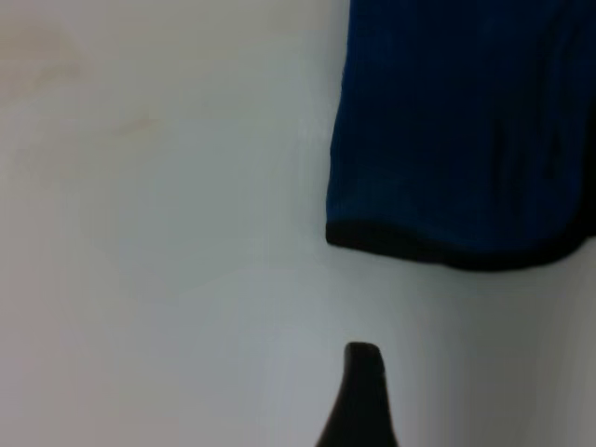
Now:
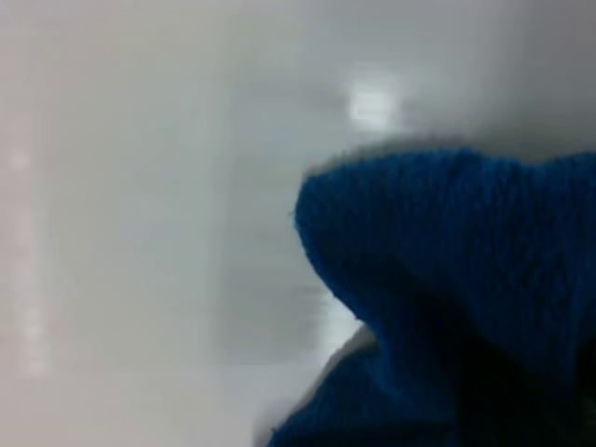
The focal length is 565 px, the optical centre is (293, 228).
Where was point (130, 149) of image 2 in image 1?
out of view
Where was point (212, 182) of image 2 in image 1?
out of view
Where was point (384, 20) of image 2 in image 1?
out of view
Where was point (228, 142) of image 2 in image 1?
out of view
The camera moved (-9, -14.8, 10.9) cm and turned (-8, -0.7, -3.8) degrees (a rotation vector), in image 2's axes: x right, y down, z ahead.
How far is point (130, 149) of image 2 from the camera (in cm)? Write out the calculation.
Match in image 1: out of view, so can't triangulate
Depth ~ 11.8 cm
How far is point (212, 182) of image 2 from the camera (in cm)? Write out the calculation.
Match in image 1: out of view, so can't triangulate
Depth ~ 11.9 cm
